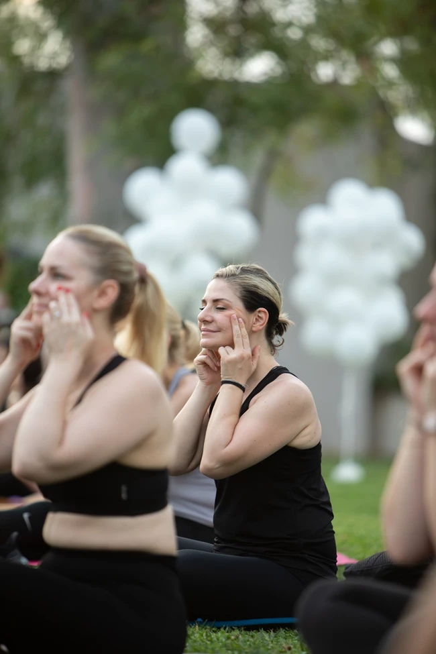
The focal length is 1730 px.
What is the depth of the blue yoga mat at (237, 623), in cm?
600.0
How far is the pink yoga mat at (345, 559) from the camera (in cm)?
886.7
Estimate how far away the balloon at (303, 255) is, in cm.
2018.7
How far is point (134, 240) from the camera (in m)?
17.187
